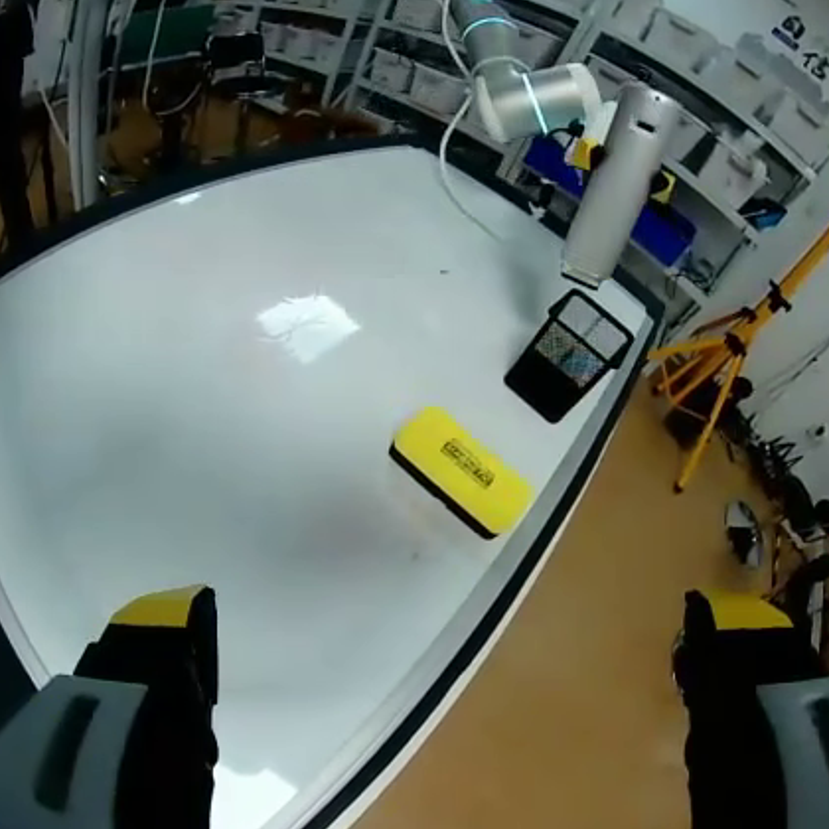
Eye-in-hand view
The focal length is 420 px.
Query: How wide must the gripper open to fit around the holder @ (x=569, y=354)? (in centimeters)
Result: About 7.1cm.
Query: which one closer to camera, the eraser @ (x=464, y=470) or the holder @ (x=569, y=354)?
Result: The eraser.
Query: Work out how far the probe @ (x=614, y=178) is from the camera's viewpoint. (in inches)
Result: About 10.6in.
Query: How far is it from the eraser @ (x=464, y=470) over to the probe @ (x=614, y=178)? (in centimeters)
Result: About 25.8cm.
